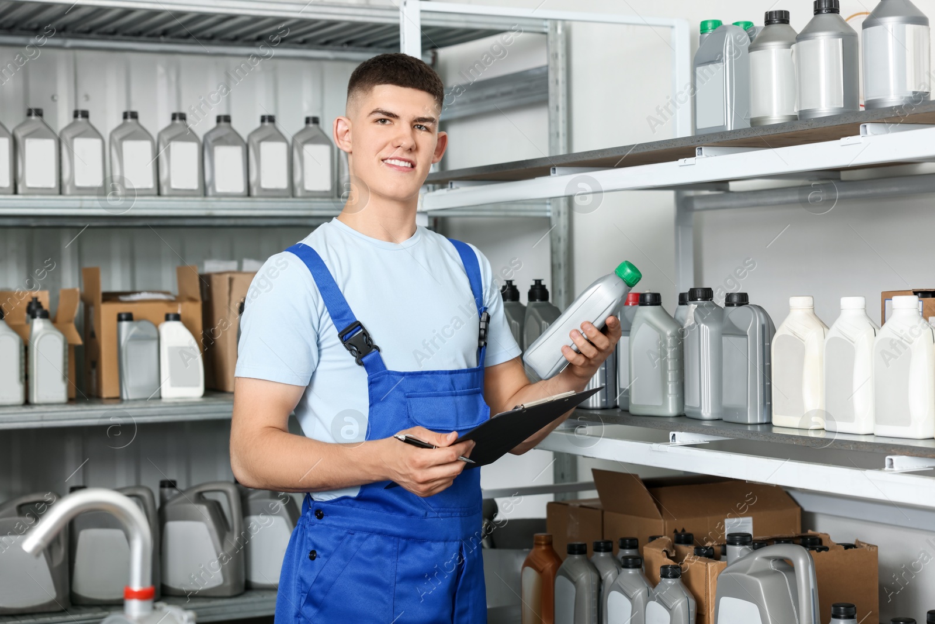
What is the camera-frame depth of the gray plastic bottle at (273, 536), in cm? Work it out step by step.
Edge pixels: (268, 490), (275, 588)
Physical span parallel to the image plane ≈ 28.3 cm
Span in the image = √((275 - 268)² + (588 - 490)²) = 98 px
Focal length ≈ 960 px
Depth = focal length · physical span / span in the image = 960 · 28.3 / 98 = 277.2 cm
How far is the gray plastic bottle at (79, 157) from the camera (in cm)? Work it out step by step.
Edge pixels: (80, 109), (84, 194)
Physical span parallel to the image plane ≈ 23.8 cm
Span in the image = √((84 - 80)² + (194 - 109)²) = 85 px
Depth = focal length · physical span / span in the image = 960 · 23.8 / 85 = 268.8 cm
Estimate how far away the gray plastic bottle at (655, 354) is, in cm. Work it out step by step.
Edge pixels: (657, 292), (655, 416)
Physical span parallel to the image plane ≈ 24.8 cm
Span in the image = √((657 - 655)² + (416 - 292)²) = 124 px
Depth = focal length · physical span / span in the image = 960 · 24.8 / 124 = 192.0 cm
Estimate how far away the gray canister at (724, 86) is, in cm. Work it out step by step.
Edge pixels: (721, 24), (721, 131)
Physical span parallel to the image plane ≈ 21.4 cm
Span in the image = 131 - 24 = 107 px
Depth = focal length · physical span / span in the image = 960 · 21.4 / 107 = 192.0 cm
